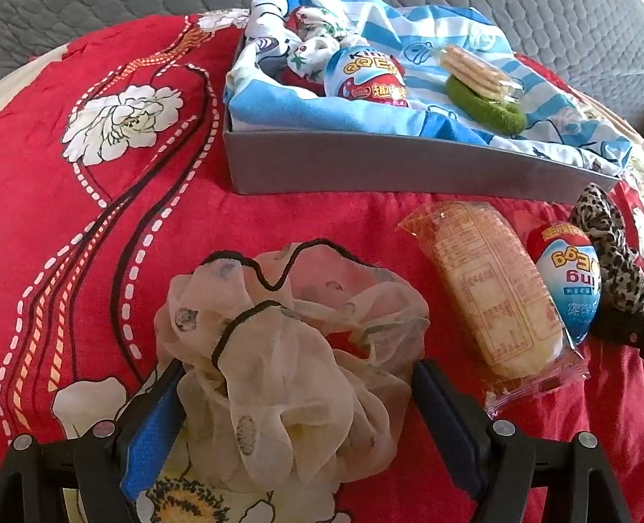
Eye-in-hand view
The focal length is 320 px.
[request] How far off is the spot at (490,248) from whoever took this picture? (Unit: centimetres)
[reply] 12.1 cm
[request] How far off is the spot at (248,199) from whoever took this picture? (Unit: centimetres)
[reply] 15.3 cm
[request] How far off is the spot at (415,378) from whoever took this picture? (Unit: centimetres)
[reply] 10.0 cm
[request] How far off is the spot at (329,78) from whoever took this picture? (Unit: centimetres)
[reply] 17.3 cm
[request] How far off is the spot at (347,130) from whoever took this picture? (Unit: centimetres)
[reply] 13.5 cm
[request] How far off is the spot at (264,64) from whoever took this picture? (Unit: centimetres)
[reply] 18.7 cm
